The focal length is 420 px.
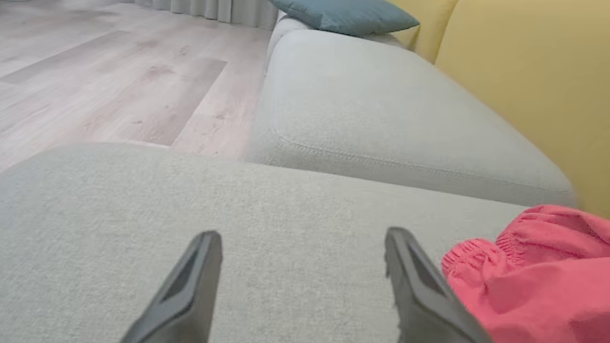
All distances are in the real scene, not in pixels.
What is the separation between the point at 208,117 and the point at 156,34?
138.5 centimetres

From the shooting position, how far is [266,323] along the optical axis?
0.247m

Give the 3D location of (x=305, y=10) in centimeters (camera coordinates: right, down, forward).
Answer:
(0.3, -62.8, 168.6)

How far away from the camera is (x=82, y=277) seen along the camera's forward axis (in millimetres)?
259

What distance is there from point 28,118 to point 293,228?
127.8 centimetres

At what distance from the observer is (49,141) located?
46.39 inches

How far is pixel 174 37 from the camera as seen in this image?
2711 mm

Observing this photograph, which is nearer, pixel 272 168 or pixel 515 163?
pixel 272 168

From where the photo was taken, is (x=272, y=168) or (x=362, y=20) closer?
(x=272, y=168)

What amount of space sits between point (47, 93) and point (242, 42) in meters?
1.699

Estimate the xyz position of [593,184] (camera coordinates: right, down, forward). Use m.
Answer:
(0.502, 0.022, 0.720)

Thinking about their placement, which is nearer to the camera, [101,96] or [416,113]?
[416,113]

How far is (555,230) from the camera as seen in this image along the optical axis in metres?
0.285

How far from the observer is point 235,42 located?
294.0 cm

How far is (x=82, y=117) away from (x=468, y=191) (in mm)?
1223

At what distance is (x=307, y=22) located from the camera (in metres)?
1.697

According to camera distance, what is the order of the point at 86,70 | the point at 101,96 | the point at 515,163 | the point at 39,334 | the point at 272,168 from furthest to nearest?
the point at 86,70 → the point at 101,96 → the point at 515,163 → the point at 272,168 → the point at 39,334

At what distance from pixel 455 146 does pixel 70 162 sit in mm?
561

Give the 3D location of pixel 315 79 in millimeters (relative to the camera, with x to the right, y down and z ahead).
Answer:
(21, -189, 882)

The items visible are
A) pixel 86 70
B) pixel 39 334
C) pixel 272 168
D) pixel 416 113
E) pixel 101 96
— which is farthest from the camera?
pixel 86 70

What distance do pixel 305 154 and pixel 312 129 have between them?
0.175 ft

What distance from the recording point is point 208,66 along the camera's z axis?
2229 mm

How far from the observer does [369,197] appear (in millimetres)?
428
